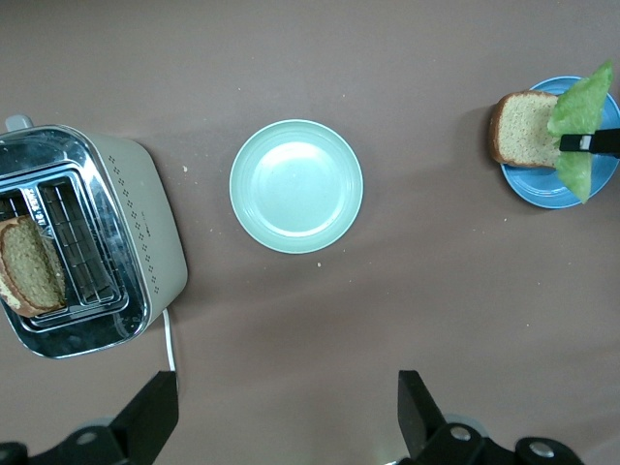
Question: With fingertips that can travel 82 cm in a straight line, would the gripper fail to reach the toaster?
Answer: No

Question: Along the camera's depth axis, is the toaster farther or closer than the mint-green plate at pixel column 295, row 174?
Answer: closer

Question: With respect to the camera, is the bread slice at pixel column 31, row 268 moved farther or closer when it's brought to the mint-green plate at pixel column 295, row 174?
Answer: farther

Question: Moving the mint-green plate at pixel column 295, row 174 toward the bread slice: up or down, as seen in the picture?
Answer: down

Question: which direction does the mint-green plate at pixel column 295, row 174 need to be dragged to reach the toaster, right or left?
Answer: left

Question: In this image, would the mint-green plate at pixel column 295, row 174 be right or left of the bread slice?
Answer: right

